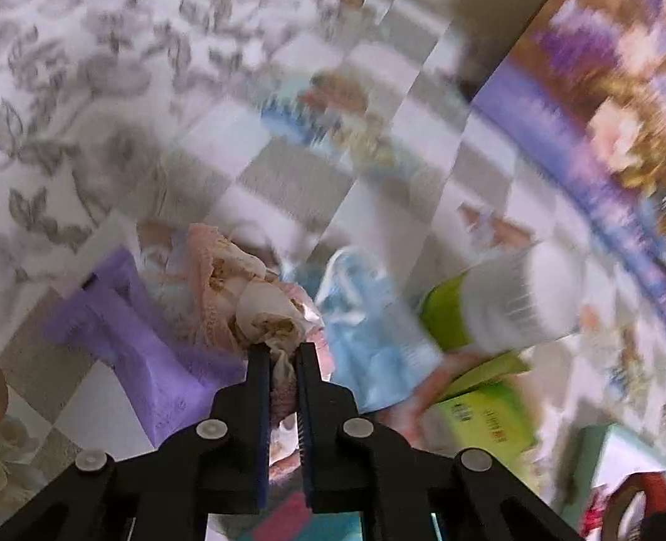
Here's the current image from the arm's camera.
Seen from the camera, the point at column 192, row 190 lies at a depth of 223 millimetres.
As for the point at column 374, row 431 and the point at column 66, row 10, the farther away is the point at column 66, row 10.
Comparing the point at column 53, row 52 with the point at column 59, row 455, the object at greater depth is the point at column 53, row 52.
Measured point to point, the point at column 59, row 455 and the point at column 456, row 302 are 230 millimetres apart.
